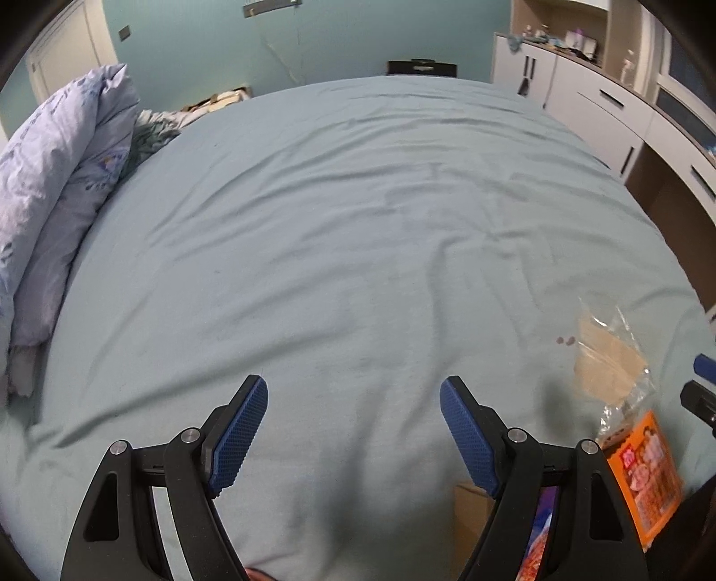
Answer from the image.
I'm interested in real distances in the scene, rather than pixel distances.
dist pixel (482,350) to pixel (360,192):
0.242m
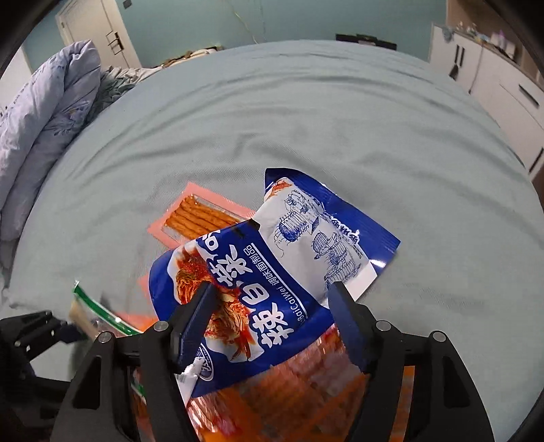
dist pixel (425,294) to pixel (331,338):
0.081m
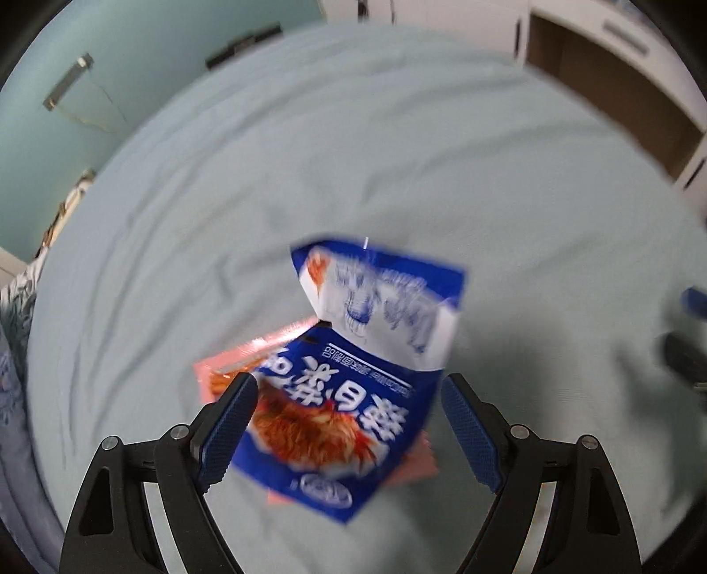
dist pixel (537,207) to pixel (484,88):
0.205m
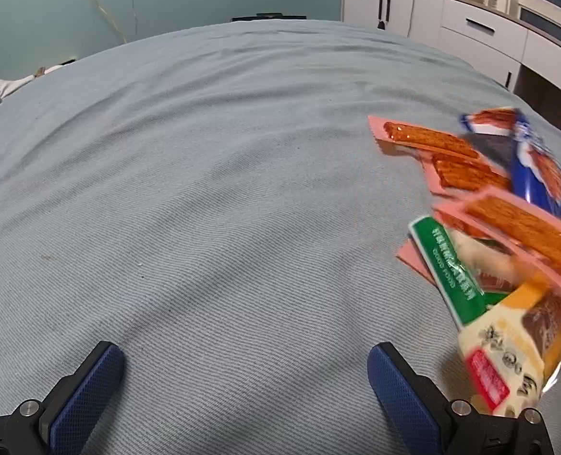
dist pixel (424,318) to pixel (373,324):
0.025m
